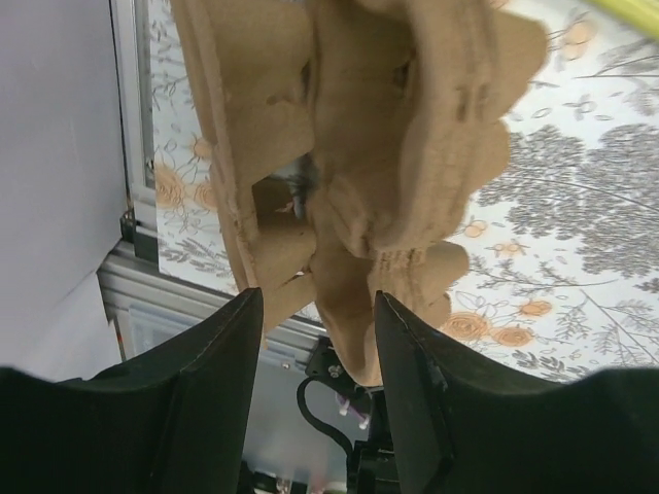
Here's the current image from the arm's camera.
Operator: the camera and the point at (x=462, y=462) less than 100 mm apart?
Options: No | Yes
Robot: Yes
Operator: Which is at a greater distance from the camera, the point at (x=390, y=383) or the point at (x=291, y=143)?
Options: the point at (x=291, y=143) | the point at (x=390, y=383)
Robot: the point at (x=291, y=143)
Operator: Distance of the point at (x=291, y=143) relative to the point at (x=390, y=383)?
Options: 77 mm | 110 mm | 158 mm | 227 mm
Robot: 110 mm
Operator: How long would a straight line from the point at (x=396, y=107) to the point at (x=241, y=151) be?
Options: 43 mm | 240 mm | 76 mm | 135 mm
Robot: 76 mm
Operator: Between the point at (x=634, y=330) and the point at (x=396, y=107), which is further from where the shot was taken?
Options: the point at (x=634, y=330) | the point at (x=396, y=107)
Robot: the point at (x=634, y=330)
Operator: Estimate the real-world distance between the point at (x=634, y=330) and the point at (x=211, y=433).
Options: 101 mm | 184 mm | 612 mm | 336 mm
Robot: 336 mm
